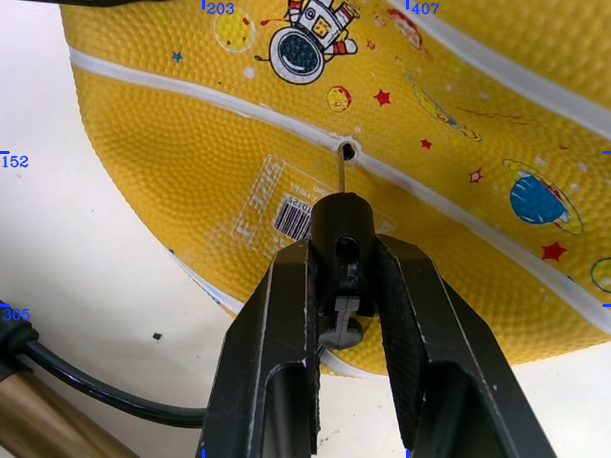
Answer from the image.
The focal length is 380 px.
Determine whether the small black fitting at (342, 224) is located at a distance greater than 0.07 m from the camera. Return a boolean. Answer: true
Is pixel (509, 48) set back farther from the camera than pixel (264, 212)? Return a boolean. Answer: false
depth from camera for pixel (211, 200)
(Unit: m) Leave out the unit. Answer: 0.124
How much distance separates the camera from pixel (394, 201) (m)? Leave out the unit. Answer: 0.119
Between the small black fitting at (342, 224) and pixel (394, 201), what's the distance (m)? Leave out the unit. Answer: 0.032
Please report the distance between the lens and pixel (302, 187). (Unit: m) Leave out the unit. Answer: 0.126
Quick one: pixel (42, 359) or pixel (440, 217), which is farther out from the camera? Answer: pixel (42, 359)
